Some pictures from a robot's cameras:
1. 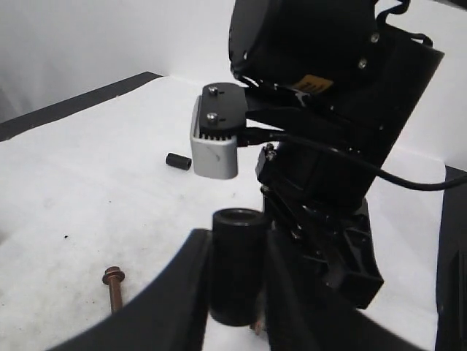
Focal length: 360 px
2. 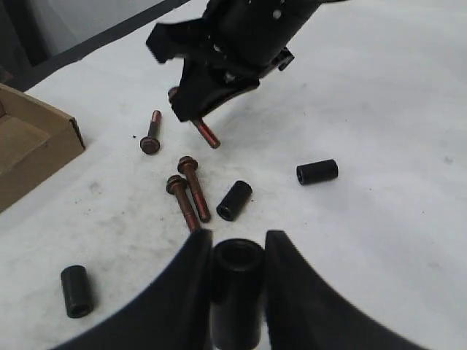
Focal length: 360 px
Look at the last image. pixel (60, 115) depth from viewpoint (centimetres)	37
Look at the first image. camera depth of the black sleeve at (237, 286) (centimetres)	11
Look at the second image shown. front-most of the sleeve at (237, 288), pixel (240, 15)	sleeve at (237, 288)
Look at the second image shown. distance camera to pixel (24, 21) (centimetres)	133
